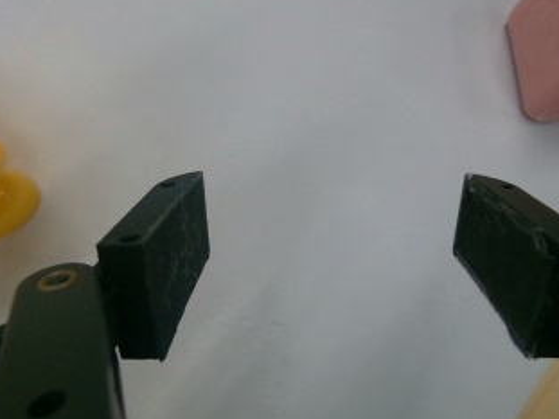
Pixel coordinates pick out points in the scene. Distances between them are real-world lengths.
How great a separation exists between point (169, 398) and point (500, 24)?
0.282 meters

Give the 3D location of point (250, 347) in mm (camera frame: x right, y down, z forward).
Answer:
(-13, 62, 176)

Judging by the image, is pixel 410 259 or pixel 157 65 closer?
pixel 410 259

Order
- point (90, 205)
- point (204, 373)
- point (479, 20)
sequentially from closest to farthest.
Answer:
point (204, 373) → point (90, 205) → point (479, 20)

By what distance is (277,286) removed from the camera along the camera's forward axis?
0.607 ft

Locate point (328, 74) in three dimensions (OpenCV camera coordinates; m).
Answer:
(0.028, -0.077, 0.222)

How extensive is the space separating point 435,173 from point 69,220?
0.186m

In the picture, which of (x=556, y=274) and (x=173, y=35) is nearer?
(x=556, y=274)

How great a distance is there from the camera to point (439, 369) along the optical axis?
17.6 centimetres

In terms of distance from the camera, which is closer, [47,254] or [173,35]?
[47,254]

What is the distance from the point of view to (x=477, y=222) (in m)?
0.095

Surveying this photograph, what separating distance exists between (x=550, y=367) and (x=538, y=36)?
0.174 metres

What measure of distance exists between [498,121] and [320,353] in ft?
0.542

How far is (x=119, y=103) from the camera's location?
211 millimetres

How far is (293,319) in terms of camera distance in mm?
181

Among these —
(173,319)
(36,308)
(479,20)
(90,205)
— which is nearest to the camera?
(36,308)

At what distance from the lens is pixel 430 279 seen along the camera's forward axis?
189mm

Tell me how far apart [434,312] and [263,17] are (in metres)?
0.190

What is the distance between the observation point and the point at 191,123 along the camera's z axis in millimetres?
209

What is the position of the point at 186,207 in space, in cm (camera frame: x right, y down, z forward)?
(-2.2, 0.0, 9.5)

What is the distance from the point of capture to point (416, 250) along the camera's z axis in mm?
193

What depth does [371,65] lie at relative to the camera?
0.225 metres

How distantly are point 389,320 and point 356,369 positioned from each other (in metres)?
0.027
